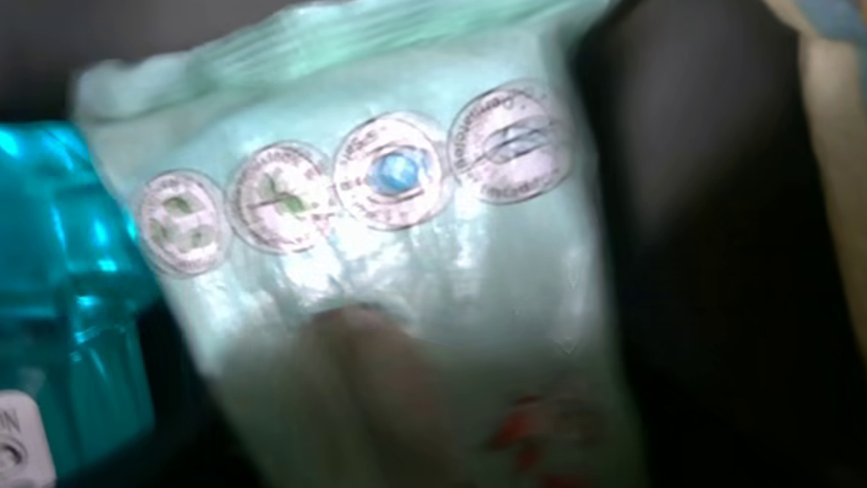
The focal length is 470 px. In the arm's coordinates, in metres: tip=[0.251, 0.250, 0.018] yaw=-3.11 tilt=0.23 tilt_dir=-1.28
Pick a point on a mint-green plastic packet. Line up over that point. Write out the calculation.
Mint-green plastic packet: at (346, 155)
Going straight down, the gripper lands at: (455, 395)
Error right in the picture ≈ -0.014 m
Error up in the picture ≈ 0.049 m
Picture right, in the arm's axes = (cos(yaw), sin(yaw)) = (cos(-3.11), sin(-3.11)) = (-1.000, -0.032)
Picture up, in the arm's axes = (-sin(yaw), cos(yaw)) = (0.032, -1.000)
Move = error right × picture right + error up × picture up = -0.014 × (-1.000, -0.032) + 0.049 × (0.032, -1.000) = (0.016, -0.049) m
Goal = tip + move = (0.251, 0.250) + (0.016, -0.049) = (0.267, 0.201) m
Distance to move = √(0.016² + (-0.049)²) = 0.052 m
Already lined up (within 0.02 m)? 0.052 ≥ 0.02, so no
